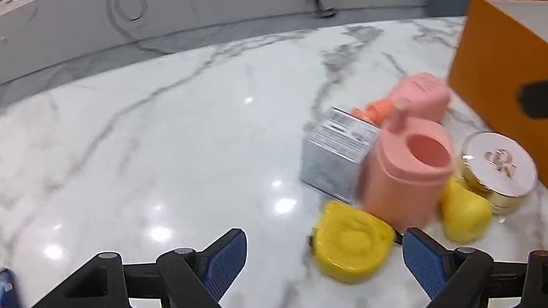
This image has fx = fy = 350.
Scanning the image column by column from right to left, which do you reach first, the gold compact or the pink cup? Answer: The gold compact.
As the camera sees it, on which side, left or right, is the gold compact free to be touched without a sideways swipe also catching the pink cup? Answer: Right.
